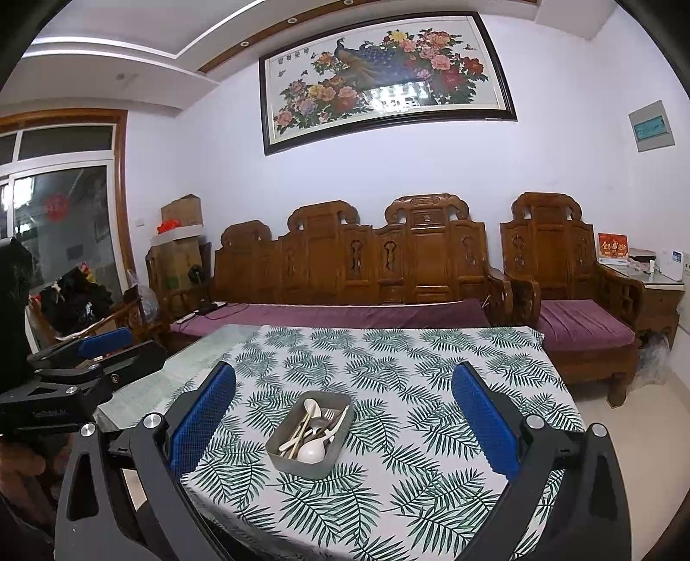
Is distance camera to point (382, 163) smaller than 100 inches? yes
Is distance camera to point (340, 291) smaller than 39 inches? no
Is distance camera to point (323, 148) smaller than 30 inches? no
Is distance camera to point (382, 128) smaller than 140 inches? yes
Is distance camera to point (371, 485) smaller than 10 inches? no
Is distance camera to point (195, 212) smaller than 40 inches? no
